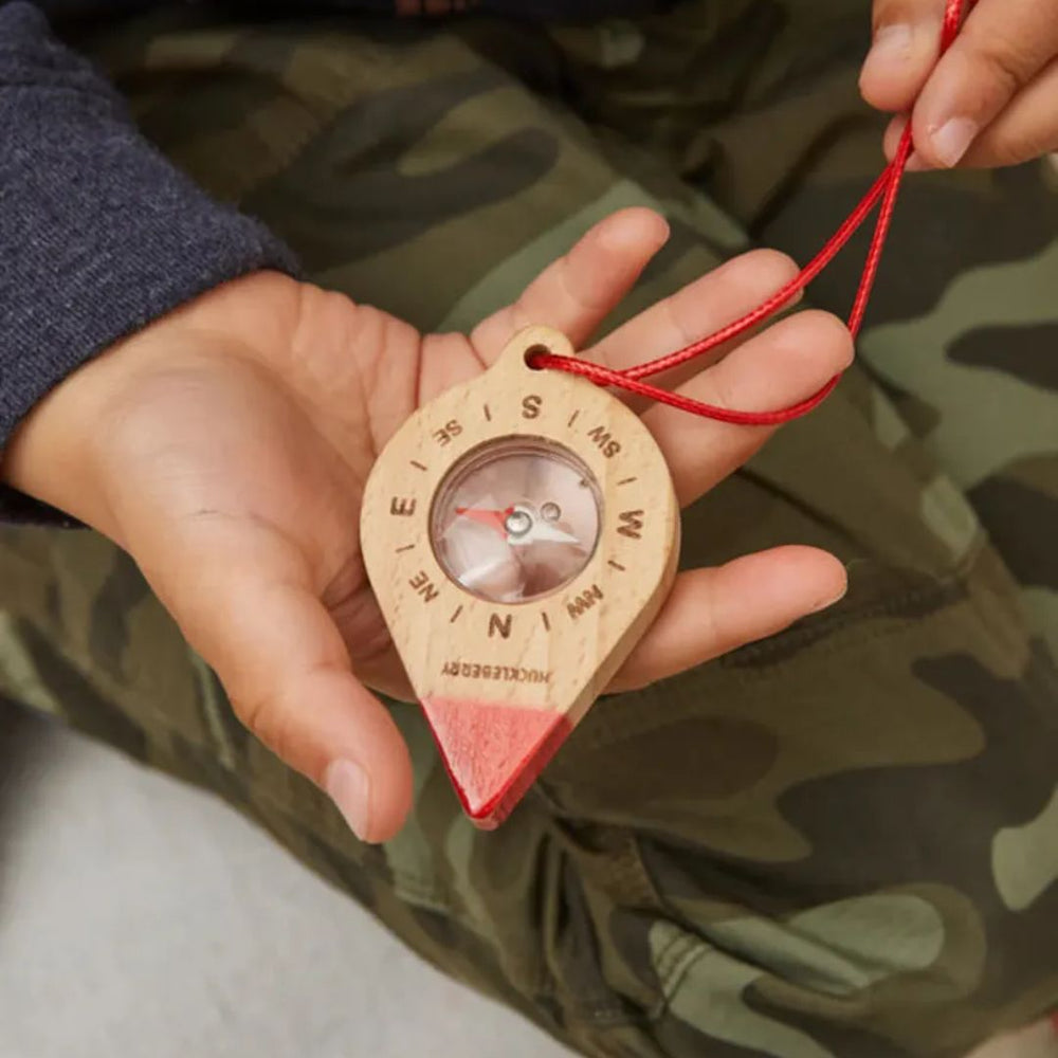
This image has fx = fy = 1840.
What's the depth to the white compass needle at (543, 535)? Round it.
~0.30 m
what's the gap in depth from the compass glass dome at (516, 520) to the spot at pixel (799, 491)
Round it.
~0.05 m
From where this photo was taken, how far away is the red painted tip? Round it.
~0.28 m
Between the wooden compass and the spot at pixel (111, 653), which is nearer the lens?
the wooden compass
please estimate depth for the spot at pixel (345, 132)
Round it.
~0.37 m
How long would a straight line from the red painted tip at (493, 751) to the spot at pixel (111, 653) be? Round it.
~0.15 m
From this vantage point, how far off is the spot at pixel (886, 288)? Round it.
~0.38 m
